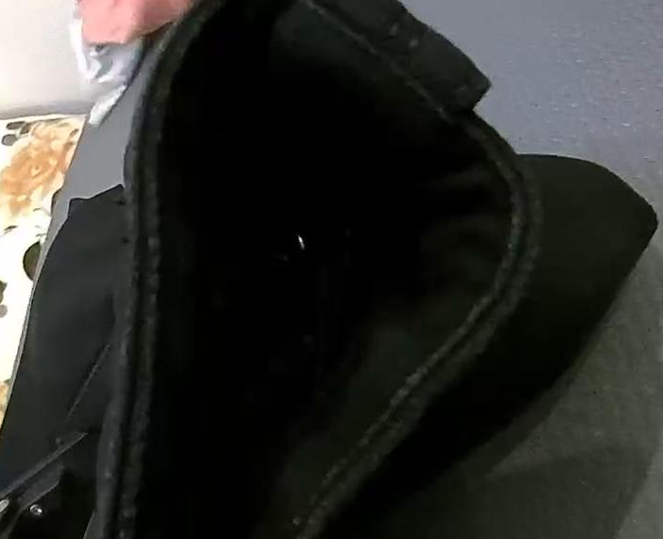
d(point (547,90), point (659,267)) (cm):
7
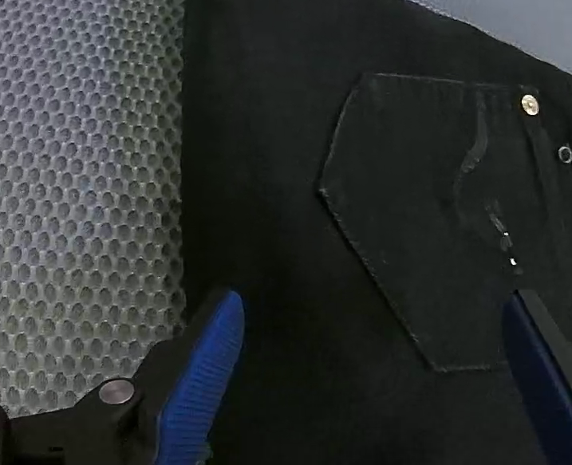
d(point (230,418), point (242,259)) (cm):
5
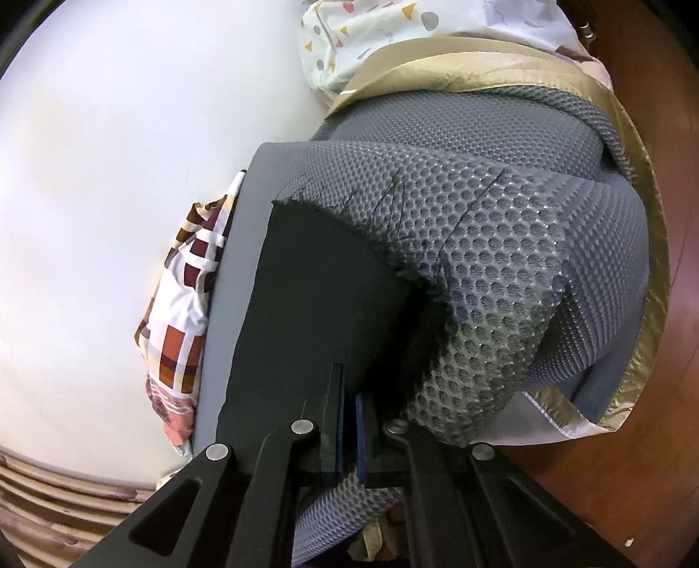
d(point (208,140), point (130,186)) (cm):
24
